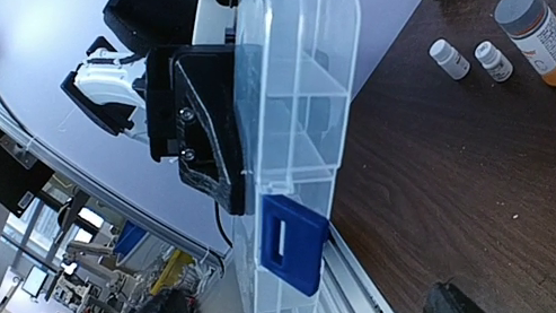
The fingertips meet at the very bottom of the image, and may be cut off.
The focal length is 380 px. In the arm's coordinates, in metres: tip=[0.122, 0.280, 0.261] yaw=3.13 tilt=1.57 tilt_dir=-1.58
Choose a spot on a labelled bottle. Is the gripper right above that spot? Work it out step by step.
Labelled bottle: at (522, 14)
Going straight down, the gripper lands at: (307, 310)
Gap right in the picture ≈ 0.159 m
Gap up in the picture ≈ 0.254 m
Picture right, in the arm's axes = (cos(yaw), sin(yaw)) = (cos(3.13), sin(3.13)) = (-1.000, 0.012)
Picture up, in the arm's axes = (-sin(yaw), cos(yaw)) = (-0.012, -1.000)
Move = gap right * picture right + gap up * picture up = 0.159 * (-1.000, 0.012) + 0.254 * (-0.012, -1.000) = (-0.162, -0.252) m
New position = tip + move = (0.122, 0.280) + (-0.162, -0.252) = (-0.040, 0.028) m
Length of the move = sqrt((-0.162)^2 + (-0.252)^2) = 0.300 m
Lined up (within 0.02 m)? 0.300 >= 0.02, so no
